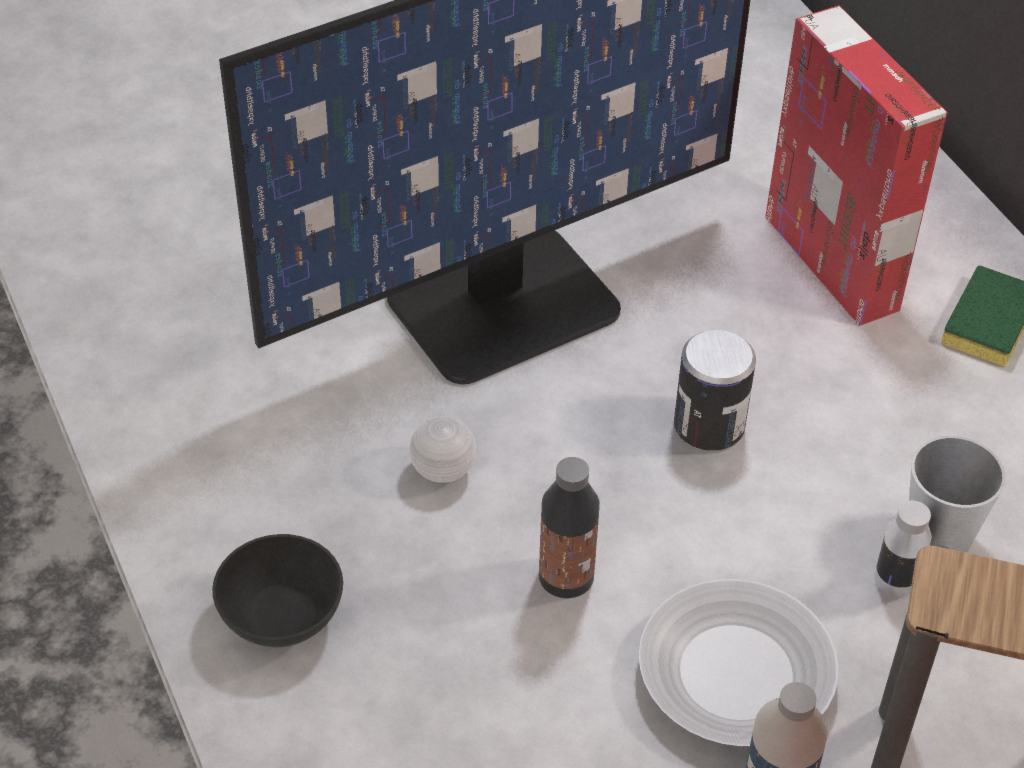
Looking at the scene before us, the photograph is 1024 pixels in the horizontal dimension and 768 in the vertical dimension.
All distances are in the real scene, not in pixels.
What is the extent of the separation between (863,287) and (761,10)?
57.1cm

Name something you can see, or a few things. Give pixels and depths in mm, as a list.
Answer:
- plate [733,656]: 1740 mm
- can [714,390]: 1842 mm

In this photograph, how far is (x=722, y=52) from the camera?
1.958 metres

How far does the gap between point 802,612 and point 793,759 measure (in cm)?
23.1

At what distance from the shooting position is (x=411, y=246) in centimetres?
190.2

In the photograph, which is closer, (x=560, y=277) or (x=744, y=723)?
(x=744, y=723)

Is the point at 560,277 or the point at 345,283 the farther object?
the point at 560,277

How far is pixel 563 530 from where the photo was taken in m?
1.711

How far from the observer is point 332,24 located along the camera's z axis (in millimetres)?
1657

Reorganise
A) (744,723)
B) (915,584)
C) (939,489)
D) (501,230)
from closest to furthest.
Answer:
(915,584)
(744,723)
(939,489)
(501,230)

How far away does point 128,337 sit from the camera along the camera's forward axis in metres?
2.012

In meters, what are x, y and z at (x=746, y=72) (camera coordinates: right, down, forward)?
(0.294, -0.390, 2.336)

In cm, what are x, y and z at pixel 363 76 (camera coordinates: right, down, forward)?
(-13.6, -28.2, 171.3)

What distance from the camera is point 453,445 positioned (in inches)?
72.30

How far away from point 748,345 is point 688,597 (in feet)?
0.884

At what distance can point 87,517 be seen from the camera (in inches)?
106.90

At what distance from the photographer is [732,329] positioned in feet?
6.668

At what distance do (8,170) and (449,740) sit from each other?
3.071 feet
